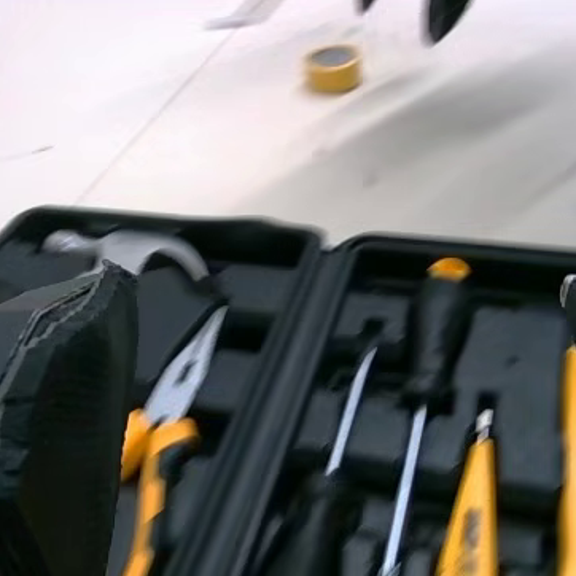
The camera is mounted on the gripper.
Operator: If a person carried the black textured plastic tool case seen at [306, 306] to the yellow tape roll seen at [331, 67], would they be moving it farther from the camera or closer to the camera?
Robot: farther
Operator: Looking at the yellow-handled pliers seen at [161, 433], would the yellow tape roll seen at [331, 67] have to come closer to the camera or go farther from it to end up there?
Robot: closer
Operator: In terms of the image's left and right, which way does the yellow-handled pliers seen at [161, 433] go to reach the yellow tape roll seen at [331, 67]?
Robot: right
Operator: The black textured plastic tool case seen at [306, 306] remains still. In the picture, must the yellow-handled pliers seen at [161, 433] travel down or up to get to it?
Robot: up
